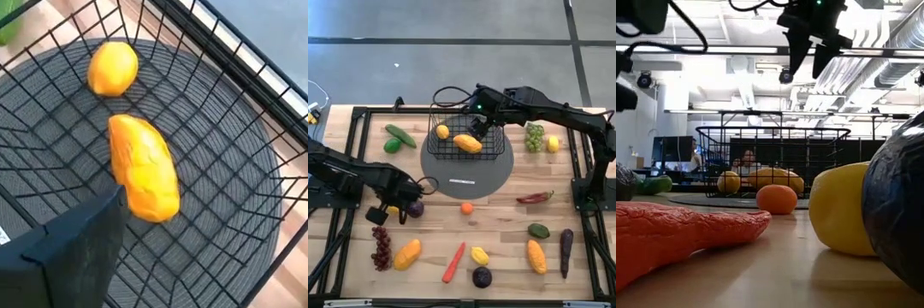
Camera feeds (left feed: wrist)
To pick up the lemon seen at <113, 68>, how wide is it across?
1: 0.05 metres 2: 0.03 metres

1

